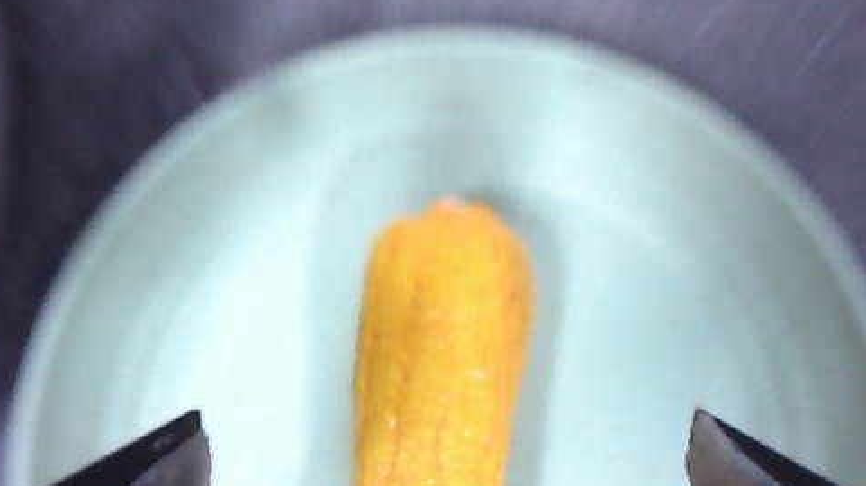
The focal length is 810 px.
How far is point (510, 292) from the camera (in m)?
0.175
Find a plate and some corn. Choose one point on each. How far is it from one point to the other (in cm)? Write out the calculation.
Plate: pixel (706, 206), depth ≈ 20.0 cm
Corn: pixel (438, 438), depth ≈ 17.0 cm
Gap across the image ≈ 8.3 cm
Depth gap = 20.0 - 17.0 = 3.0 cm
Straight-line distance = sqrt(gap across the image^2 + depth gap^2) = sqrt(8.3^2 + 3.0^2) = 8.8 cm
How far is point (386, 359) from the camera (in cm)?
17.4
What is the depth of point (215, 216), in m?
0.204
